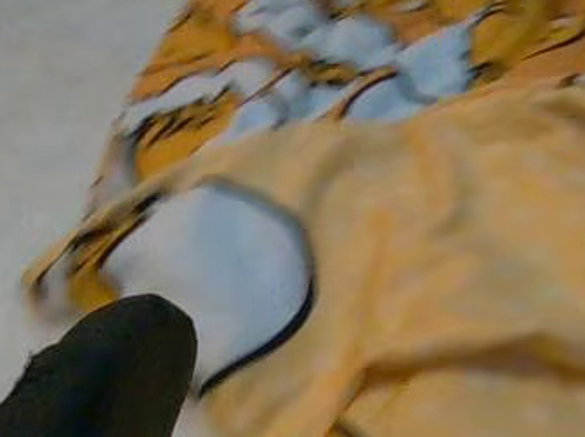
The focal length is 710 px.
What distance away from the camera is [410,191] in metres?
0.381

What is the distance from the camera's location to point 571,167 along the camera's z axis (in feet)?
1.203

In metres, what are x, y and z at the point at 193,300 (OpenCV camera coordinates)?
(-0.048, 0.041, 0.350)

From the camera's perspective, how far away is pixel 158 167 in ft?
1.829

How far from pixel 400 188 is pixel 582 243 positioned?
104 mm

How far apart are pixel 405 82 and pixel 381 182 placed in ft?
0.525

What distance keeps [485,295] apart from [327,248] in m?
0.092

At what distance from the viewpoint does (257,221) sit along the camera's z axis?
0.375 m

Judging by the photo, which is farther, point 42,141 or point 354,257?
point 42,141

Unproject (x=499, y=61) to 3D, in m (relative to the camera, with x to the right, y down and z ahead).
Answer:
(0.156, -0.118, 0.535)

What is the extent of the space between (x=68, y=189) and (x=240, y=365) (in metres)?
0.308

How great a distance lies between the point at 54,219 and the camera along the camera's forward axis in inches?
21.49

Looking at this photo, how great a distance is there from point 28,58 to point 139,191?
0.565m

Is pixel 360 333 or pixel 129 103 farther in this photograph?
pixel 129 103

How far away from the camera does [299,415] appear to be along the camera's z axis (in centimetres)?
30.1

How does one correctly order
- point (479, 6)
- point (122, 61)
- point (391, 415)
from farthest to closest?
point (122, 61) → point (479, 6) → point (391, 415)

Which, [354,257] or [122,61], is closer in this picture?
[354,257]

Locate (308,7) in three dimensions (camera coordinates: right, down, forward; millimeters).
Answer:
(17, -211, 738)

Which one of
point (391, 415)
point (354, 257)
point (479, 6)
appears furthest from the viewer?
point (479, 6)

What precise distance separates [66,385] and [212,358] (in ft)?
0.861

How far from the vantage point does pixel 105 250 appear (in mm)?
388

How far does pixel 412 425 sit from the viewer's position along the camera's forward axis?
27.0 cm

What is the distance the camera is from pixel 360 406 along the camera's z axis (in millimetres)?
286
